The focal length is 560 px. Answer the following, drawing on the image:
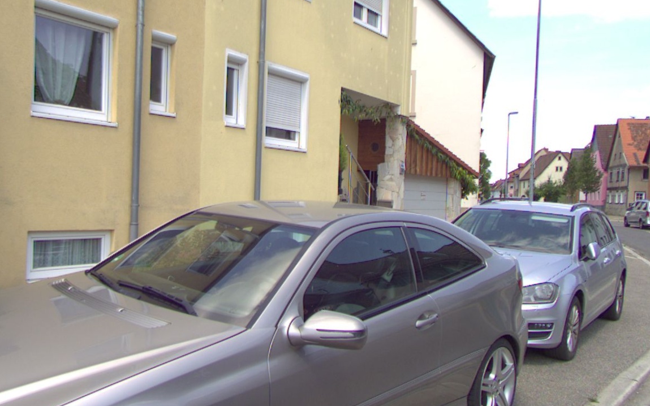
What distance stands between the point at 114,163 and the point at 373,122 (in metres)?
8.72

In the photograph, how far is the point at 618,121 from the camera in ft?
280

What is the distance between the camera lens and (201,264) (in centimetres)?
371

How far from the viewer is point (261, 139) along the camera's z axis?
9.30 meters

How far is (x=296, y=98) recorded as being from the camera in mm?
10457

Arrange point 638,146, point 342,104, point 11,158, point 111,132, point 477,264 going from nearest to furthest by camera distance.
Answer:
point 477,264 → point 11,158 → point 111,132 → point 342,104 → point 638,146

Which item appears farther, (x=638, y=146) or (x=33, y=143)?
(x=638, y=146)

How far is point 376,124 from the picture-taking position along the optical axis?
14.7 m

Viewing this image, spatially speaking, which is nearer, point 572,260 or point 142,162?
point 572,260

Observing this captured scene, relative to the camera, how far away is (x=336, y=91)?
1140 centimetres

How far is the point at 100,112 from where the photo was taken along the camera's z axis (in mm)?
7027

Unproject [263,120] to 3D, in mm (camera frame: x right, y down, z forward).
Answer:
(-1049, -1330, 9422)

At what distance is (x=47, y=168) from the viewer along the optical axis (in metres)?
6.26

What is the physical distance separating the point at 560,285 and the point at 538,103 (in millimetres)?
15128

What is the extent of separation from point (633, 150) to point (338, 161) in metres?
71.1

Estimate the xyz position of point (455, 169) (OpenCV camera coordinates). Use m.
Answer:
(3.73, -0.94, 17.35)

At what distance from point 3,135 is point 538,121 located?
1724 cm

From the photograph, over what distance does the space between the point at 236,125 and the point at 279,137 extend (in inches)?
52.9

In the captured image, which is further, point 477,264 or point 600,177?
point 600,177

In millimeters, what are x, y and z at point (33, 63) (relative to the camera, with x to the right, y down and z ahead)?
(-3428, -1591, 6170)

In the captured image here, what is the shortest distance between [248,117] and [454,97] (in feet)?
52.6

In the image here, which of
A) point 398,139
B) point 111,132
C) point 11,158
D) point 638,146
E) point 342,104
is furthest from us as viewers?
point 638,146

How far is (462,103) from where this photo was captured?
23.7m
